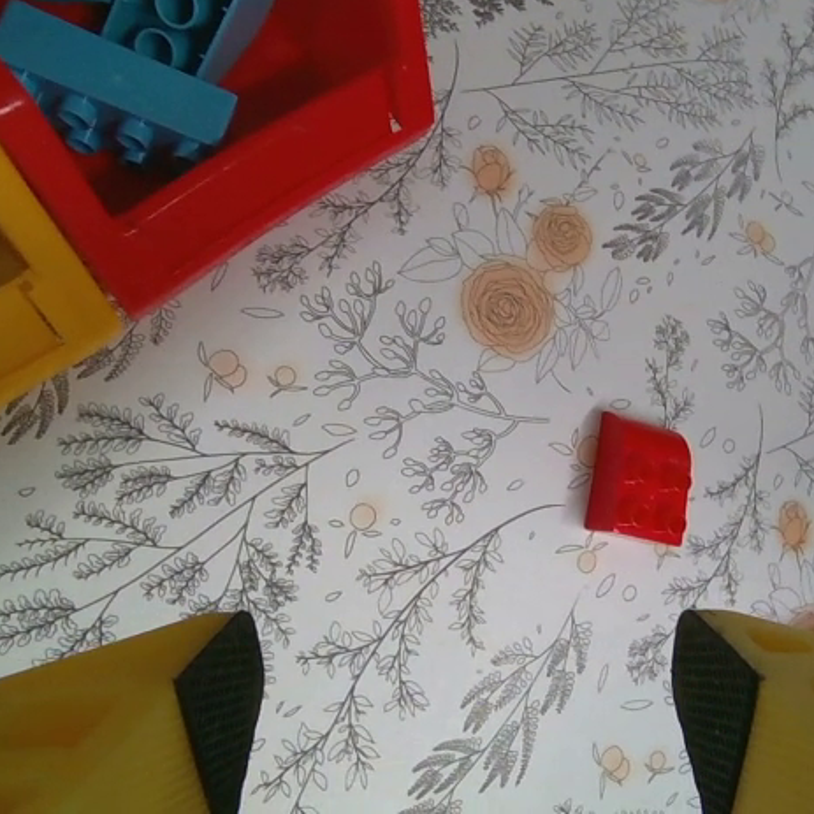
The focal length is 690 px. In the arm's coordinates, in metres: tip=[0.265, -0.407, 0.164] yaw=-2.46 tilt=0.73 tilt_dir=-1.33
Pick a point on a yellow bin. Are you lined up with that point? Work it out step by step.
Yellow bin: at (32, 313)
Going straight down, the gripper lands at: (308, 579)
Error right in the picture ≈ -0.079 m
Error up in the picture ≈ 0.071 m
Picture right, in the arm's axes = (cos(yaw), sin(yaw)) = (cos(-2.46), sin(-2.46)) = (-0.777, -0.630)
Picture up, in the arm's axes = (-sin(yaw), cos(yaw)) = (0.630, -0.777)
Move = error right × picture right + error up × picture up = -0.079 × (-0.777, -0.630) + 0.071 × (0.630, -0.777) = (0.106, -0.005) m
Goal = tip + move = (0.265, -0.407) + (0.106, -0.005) = (0.371, -0.412) m
Distance to move = √(0.106² + (-0.005)²) = 0.106 m
Lined up (within 0.02 m)? 0.106 ≥ 0.02, so no
